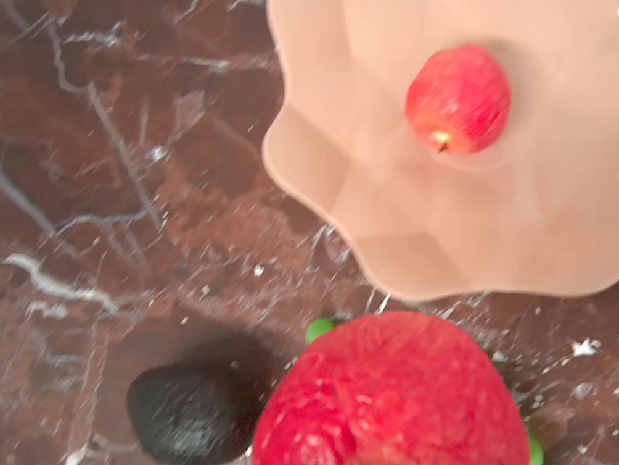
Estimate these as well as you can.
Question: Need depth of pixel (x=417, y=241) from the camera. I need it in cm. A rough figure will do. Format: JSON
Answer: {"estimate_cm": 24}

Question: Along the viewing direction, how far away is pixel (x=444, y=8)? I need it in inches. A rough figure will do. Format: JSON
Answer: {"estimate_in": 11}

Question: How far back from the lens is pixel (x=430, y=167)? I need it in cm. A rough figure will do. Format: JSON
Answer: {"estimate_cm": 27}

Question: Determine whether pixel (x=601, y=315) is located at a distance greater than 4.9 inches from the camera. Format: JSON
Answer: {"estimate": true}

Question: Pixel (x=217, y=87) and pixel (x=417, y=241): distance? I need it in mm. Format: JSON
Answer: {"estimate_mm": 202}

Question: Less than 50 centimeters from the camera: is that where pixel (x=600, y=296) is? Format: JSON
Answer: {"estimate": true}

